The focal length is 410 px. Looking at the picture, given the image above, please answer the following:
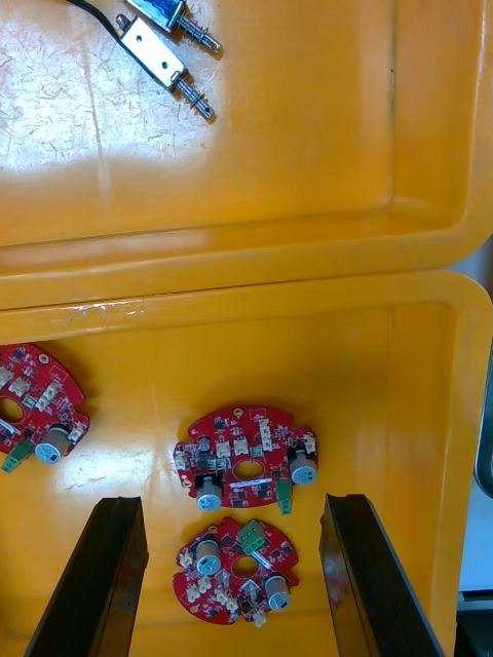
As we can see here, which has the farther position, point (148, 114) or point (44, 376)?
point (44, 376)

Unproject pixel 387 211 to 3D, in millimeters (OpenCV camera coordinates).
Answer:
(78, -55, 207)

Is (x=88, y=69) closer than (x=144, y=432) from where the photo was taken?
Yes

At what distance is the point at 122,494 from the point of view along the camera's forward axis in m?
0.278

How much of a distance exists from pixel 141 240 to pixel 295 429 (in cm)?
14.5

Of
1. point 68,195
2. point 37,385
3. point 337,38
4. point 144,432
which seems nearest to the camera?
point 337,38

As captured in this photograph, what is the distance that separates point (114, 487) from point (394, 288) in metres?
0.225

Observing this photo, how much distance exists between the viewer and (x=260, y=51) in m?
0.195

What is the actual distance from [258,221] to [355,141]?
65mm

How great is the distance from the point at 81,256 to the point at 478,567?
1.166 feet

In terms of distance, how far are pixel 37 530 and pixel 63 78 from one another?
29.2 cm

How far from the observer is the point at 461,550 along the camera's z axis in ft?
0.710

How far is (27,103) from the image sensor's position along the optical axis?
20.1 cm

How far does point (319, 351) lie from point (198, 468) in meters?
0.109

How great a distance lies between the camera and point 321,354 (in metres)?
0.247

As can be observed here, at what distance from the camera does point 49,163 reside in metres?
0.210

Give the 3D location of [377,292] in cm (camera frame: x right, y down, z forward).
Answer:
(5.8, -1.1, 16.7)

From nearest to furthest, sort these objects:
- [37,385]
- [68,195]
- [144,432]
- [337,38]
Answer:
[337,38]
[68,195]
[37,385]
[144,432]

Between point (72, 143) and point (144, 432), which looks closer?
point (72, 143)

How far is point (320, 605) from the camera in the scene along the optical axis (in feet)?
1.030

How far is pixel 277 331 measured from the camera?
0.242m

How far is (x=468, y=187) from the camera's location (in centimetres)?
15.4

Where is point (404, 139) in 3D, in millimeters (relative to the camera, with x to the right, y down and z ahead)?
(83, -89, 198)
